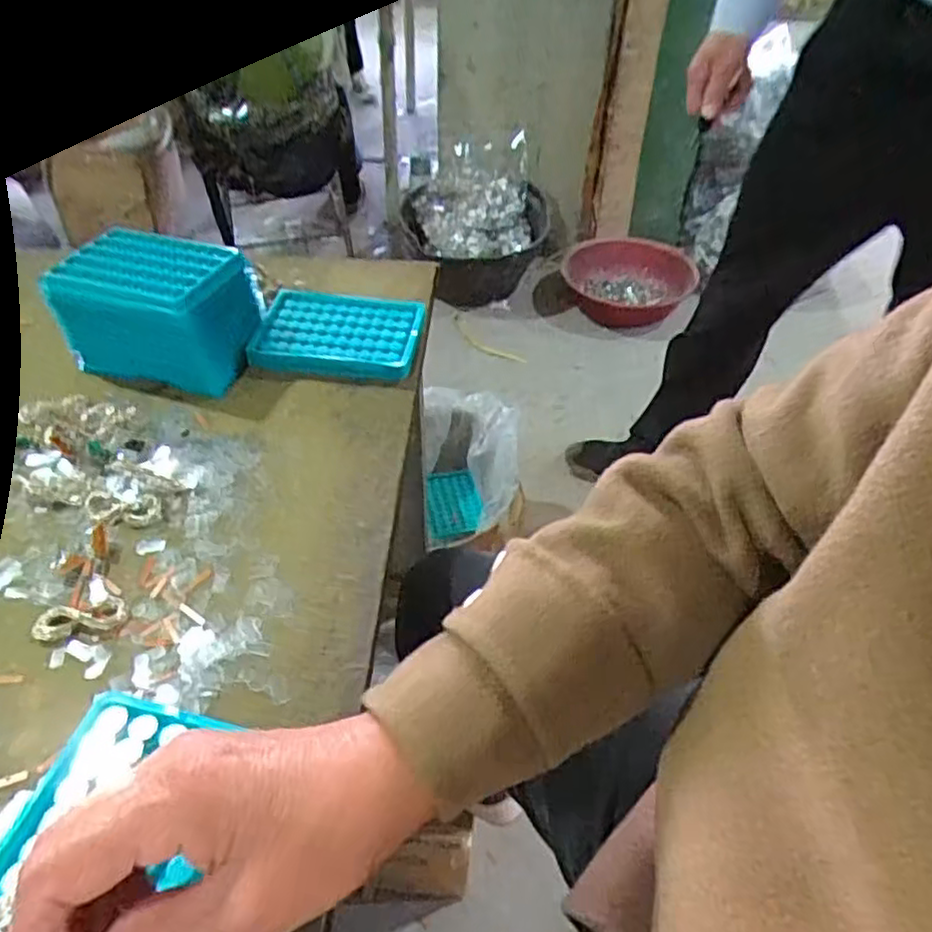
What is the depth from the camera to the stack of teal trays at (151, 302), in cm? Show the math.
Edge pixels: (44, 302), (262, 302)
Actual span parallel to the image plane ≈ 17.0 cm
Apparent span = 262 - 44 = 218 px
Focal length ≈ 700 px
Distance from the camera = focal length · actual span / apparent span = 700 · 17.0 / 218 = 54.6 cm
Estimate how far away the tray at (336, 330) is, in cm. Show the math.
Edge pixels: (256, 331), (418, 348)
Actual span parallel to the image plane ≈ 13.6 cm
Apparent span = √((418 - 256)² + (348 - 331)²) = 163 px
Distance from the camera = focal length · actual span / apparent span = 700 · 13.6 / 163 = 58.4 cm
